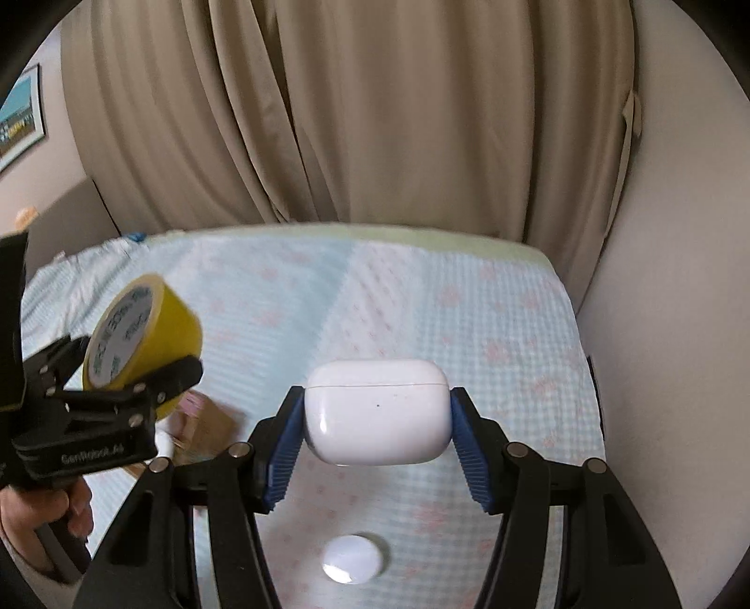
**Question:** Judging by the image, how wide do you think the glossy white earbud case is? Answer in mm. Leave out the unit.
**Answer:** 56

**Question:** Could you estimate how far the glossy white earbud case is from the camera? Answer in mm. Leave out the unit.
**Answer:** 100

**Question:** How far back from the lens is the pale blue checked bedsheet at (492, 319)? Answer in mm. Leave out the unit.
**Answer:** 481

